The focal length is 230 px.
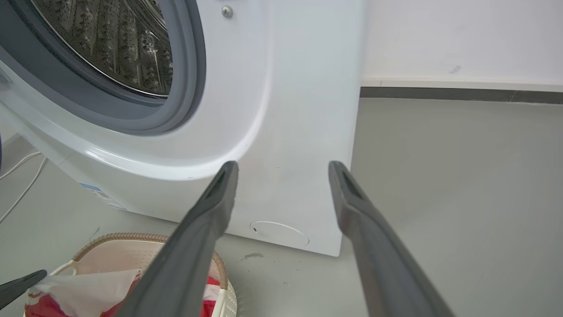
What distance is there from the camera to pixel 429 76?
0.719 meters

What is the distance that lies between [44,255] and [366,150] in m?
0.924

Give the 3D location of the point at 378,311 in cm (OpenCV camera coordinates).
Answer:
(2.6, 4.1, 6.1)

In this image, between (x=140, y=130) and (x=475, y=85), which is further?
(x=475, y=85)

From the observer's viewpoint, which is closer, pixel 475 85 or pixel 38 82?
pixel 38 82

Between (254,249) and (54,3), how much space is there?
1.911 ft

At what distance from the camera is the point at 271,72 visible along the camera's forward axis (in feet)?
0.601

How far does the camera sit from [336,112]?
19.8cm

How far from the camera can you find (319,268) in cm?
46.9

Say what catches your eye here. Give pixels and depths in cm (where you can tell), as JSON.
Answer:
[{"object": "machine", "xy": [285, 105], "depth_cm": 20.5}, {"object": "dark skirting", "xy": [449, 94], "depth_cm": 73.7}, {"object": "white cable", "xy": [16, 166]}]

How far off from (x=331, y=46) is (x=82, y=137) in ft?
1.478

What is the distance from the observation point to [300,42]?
0.159m

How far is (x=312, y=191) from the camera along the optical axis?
300mm

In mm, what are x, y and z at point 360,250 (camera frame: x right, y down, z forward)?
(26, 31, 77)

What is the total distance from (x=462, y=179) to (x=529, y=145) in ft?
0.792

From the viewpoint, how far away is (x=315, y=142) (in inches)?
9.05

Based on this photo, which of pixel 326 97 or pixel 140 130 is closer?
pixel 326 97

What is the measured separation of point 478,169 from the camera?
0.568 m
